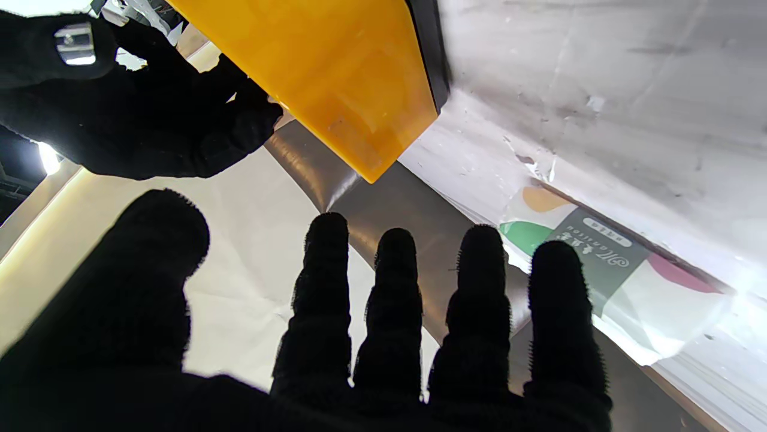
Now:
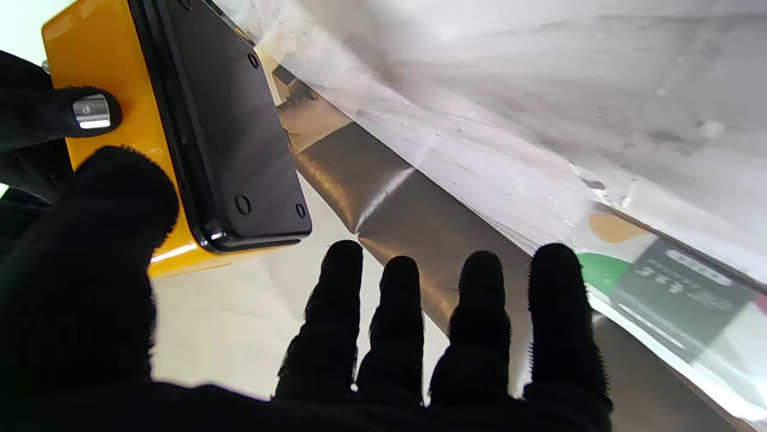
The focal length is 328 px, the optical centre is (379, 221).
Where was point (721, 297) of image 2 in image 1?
[622, 257]
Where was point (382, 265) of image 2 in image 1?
[352, 246]
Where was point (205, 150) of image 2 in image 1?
moved
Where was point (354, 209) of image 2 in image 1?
[325, 191]
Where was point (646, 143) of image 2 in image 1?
[555, 117]
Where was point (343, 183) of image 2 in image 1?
[315, 165]
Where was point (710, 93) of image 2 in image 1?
[590, 71]
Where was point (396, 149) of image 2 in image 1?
hidden
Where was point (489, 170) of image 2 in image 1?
[446, 151]
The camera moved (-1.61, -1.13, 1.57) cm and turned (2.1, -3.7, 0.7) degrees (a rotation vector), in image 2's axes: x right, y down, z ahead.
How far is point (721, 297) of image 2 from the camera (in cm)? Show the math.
Same point in image 1: (622, 257)
Lens distortion: small
Corrected for the turn = (622, 257) rotated by (-2.1, 3.7, -0.7) degrees = (658, 268)
Shift in x = 658 − 721 = -63 px
Pixels from centre = 658 − 379 = 279 px
Depth = (focal length × move right − pixels from centre × move ahead) / shift = (328 × (-1.61) − 279 × 1.57) / (-63) = (-528.08 − 438.03) / (-63) = -966.11 / (-63) = 15.3 cm
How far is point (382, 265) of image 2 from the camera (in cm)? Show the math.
Same point in image 1: (352, 246)
Lens distortion: small
Corrected for the turn = (352, 246) rotated by (-2.1, 3.7, -0.7) degrees = (374, 258)
Shift in x = 374 − 382 = -8 px, too small to triangulate
Depth by eye ≈ 60.1 cm
